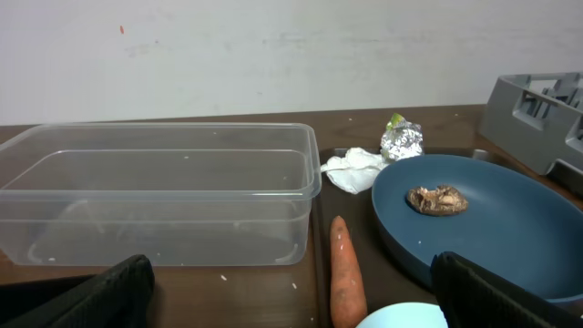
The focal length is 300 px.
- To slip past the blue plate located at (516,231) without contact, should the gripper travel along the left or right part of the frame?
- left
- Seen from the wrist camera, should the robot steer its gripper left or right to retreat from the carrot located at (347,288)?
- left
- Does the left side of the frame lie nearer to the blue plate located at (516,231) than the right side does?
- no
